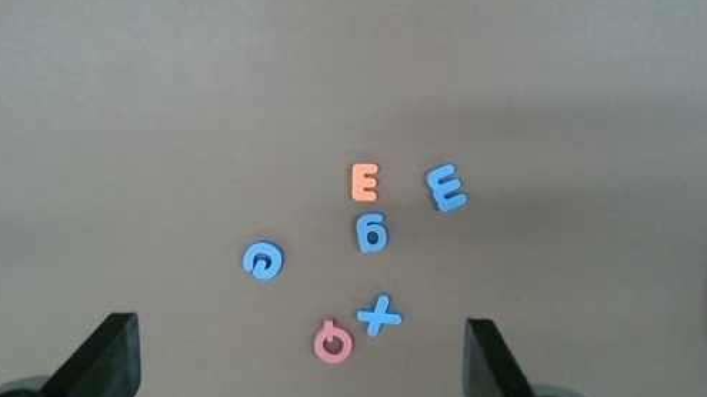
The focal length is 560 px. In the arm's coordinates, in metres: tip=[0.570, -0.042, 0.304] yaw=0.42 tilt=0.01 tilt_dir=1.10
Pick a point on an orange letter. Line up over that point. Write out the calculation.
Orange letter: at (363, 183)
Spot straight below the gripper: (324, 178)
Error right in the image ≈ 0.033 m
Error up in the image ≈ -0.003 m
Image right, in the arm's axes = (cos(yaw), sin(yaw)) = (cos(0.42), sin(0.42)) = (0.913, 0.408)
Image up, in the arm's axes = (-sin(yaw), cos(yaw)) = (-0.408, 0.913)
Move = error right × image right + error up × image up = 0.033 × (0.913, 0.408) + (-0.003) × (-0.408, 0.913) = (0.031, 0.011) m
New position = tip + move = (0.570, -0.042) + (0.031, 0.011) = (0.601, -0.031) m
Length of the move = √(0.031² + 0.011²) = 0.033 m
Already lined up (within 0.02 m)? 0.033 ≥ 0.02, so no
